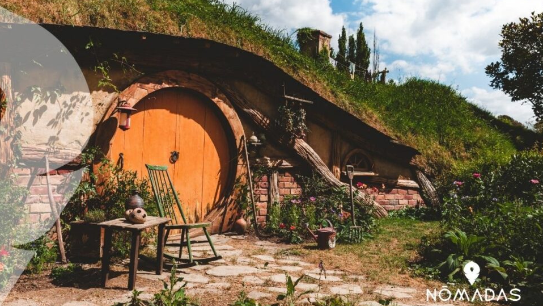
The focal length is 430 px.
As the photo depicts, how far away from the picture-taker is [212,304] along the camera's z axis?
3.12m

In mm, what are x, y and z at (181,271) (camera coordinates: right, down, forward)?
(-863, 1138, 4163)

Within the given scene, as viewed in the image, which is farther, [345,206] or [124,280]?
[345,206]

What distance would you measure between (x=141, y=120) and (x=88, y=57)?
3.31 feet

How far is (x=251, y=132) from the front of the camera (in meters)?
6.81

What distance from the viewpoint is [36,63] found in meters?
4.71

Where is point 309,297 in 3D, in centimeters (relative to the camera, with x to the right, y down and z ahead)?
(29, 111, 333)

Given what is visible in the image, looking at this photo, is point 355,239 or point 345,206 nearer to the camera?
point 355,239

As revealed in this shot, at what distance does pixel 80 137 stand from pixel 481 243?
451 centimetres

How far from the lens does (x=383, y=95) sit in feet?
33.5

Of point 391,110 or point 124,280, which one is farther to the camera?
point 391,110

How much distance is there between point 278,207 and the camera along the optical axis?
6777 millimetres

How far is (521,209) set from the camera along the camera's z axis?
4982 mm

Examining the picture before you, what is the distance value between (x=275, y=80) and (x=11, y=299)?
191 inches

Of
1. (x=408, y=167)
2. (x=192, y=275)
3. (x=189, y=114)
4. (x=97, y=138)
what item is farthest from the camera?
(x=408, y=167)

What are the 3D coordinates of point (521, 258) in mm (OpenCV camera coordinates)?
(2283, 962, 3962)

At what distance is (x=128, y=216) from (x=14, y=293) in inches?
39.8

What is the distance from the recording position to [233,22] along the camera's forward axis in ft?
25.3

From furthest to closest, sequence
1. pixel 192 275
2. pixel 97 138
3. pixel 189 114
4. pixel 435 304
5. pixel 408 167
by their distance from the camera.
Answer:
pixel 408 167 → pixel 189 114 → pixel 97 138 → pixel 192 275 → pixel 435 304

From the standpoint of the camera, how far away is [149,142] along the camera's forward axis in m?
5.78

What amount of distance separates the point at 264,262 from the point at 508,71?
9.69m

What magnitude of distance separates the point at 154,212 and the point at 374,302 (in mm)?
2872

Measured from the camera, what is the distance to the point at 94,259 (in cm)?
438
